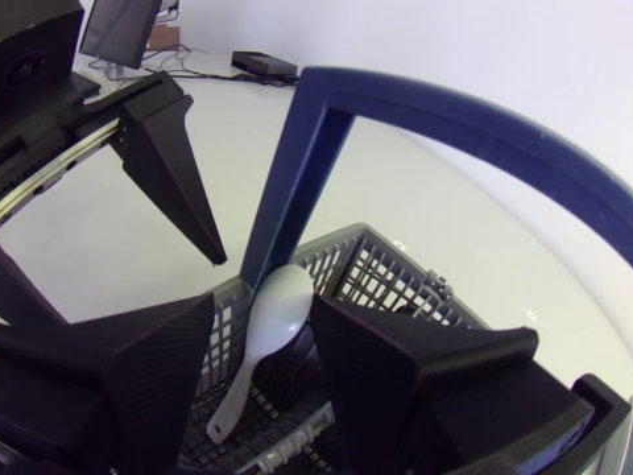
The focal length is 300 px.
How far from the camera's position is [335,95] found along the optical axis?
6.2 cm

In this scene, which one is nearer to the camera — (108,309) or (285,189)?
(285,189)

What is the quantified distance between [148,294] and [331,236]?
0.173 m

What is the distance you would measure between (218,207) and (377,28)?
673 mm

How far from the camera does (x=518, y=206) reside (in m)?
0.551

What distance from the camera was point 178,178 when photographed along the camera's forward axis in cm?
11.8

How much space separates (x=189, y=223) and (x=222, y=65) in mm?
1029

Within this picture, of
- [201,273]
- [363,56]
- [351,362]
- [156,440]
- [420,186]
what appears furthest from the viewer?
[363,56]

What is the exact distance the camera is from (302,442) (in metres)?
0.099

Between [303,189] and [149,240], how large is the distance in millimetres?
245

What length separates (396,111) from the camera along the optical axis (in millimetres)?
55

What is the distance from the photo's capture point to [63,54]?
0.060 m

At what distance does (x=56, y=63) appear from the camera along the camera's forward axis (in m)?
0.061

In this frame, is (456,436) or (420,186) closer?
(456,436)

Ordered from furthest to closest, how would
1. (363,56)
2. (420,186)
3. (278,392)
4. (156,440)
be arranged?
(363,56), (420,186), (278,392), (156,440)

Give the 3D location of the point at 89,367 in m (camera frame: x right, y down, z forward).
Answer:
(-0.038, 0.024, 0.037)

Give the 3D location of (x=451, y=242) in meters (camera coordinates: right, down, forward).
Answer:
(0.200, 0.009, 0.411)

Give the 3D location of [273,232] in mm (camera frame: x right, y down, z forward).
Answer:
(-14, -1, 97)

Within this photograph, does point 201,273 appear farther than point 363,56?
No

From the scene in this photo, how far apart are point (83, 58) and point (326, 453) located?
58.71 inches

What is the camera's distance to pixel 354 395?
8.5 centimetres

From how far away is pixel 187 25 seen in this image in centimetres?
140.8

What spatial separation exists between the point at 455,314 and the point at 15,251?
0.393 meters
